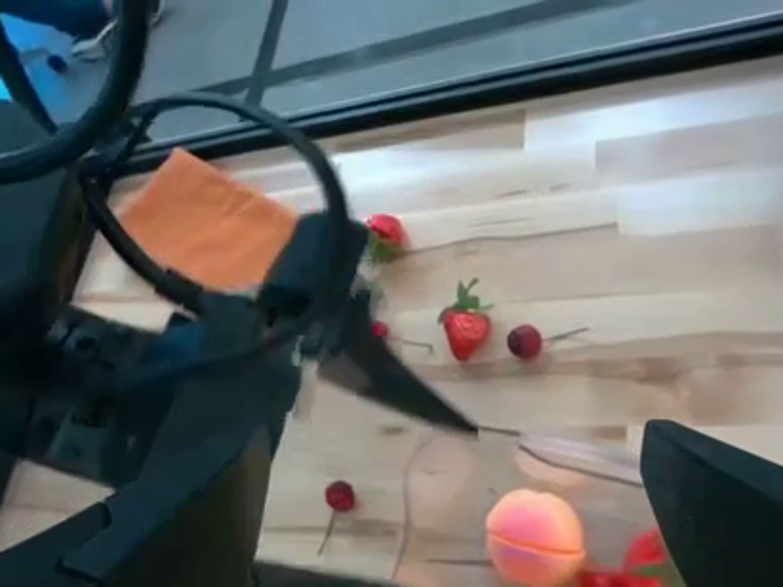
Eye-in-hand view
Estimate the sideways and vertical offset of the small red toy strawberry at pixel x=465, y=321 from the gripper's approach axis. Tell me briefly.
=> You'd move 23 mm to the right and 78 mm down.
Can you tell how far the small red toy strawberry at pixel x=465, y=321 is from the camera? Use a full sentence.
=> The small red toy strawberry at pixel x=465, y=321 sits 414 mm from the camera.
